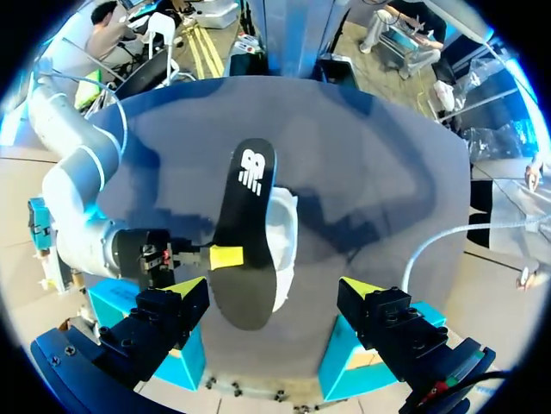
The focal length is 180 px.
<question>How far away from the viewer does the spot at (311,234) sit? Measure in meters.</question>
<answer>0.424m</answer>
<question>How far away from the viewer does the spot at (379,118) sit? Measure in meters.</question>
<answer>0.404m</answer>
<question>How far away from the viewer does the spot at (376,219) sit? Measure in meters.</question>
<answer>0.421m</answer>
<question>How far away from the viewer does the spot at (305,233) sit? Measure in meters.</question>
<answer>0.424m</answer>
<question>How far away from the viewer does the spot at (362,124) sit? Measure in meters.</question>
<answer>0.406m</answer>
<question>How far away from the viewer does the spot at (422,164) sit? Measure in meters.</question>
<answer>0.410m</answer>
